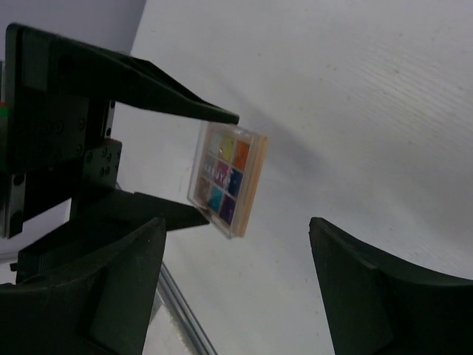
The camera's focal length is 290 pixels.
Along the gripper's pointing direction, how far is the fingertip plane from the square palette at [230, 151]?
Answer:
6.5 centimetres.
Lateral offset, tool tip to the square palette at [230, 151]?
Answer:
Left: 0.4 centimetres.
